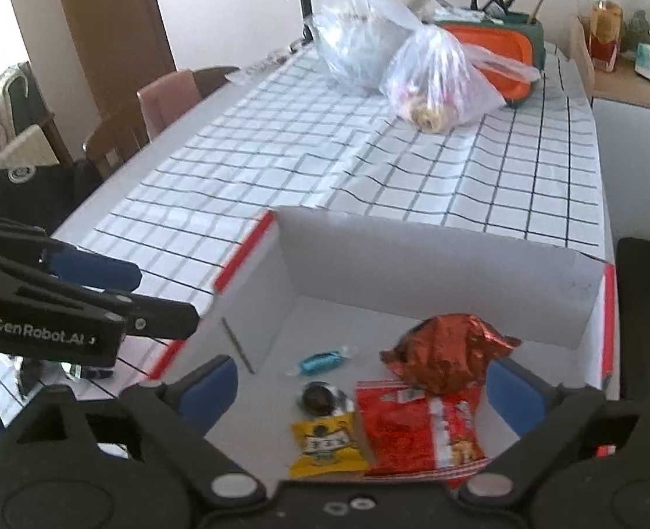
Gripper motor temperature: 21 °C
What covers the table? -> A white checked tablecloth
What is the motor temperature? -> The gripper motor temperature is 21 °C.
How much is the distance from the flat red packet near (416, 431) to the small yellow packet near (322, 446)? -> 6.8 centimetres.
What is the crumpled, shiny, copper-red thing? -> A crumpled foil wrapper or packet
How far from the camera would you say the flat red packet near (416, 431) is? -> 28.0 centimetres.
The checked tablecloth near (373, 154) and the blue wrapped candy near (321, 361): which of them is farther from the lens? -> The checked tablecloth.
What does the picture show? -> A robot gripper is over an open box holding a few wrapped items, on a table with plastic bags at the far end.
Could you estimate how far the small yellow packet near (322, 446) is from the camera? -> 29.2 centimetres.
